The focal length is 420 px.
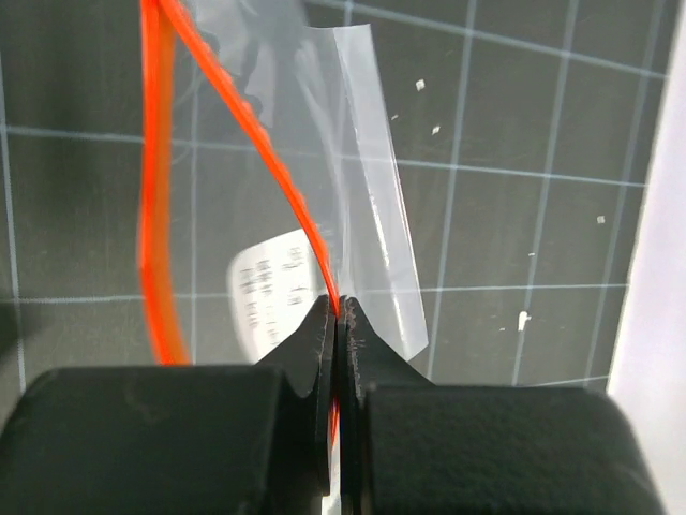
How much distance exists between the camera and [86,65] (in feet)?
0.843

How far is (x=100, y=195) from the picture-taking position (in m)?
0.273

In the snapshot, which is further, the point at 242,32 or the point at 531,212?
the point at 531,212

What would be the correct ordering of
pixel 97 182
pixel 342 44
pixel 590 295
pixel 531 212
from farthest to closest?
pixel 590 295
pixel 531 212
pixel 342 44
pixel 97 182

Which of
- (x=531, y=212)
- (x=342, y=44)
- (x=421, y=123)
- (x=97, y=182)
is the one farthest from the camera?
(x=531, y=212)

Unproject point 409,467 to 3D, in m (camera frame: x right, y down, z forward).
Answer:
(0.005, 0.015, 0.030)

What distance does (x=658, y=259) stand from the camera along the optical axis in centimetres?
45.4

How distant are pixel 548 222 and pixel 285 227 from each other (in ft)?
0.841

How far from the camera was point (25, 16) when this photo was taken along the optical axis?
24.3 centimetres

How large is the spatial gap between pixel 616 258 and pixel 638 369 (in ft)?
0.473

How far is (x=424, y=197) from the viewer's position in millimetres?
354

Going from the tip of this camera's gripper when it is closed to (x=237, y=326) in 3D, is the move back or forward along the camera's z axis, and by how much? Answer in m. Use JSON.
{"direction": "forward", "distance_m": 0.173}

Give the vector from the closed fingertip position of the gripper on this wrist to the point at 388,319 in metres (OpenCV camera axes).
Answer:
(0.040, 0.035, 0.211)

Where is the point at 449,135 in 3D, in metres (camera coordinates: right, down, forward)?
(0.088, -0.102, 0.351)

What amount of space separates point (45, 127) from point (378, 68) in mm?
229

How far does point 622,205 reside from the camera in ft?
1.426

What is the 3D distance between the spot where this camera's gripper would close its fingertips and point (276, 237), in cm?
18.2

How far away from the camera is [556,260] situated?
1.372 feet

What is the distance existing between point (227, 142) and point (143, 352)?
0.163m

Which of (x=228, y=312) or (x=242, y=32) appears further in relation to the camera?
(x=228, y=312)

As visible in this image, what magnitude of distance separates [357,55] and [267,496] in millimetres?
325

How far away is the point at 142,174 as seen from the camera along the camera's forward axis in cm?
27.9

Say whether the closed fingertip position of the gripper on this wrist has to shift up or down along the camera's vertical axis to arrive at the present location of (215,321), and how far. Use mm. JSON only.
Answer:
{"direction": "down", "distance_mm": 30}

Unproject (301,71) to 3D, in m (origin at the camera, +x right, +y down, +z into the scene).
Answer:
(-0.031, -0.133, 0.300)

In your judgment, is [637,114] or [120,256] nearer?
[120,256]

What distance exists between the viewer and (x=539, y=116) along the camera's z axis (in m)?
0.378

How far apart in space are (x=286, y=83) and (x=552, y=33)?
0.245 metres
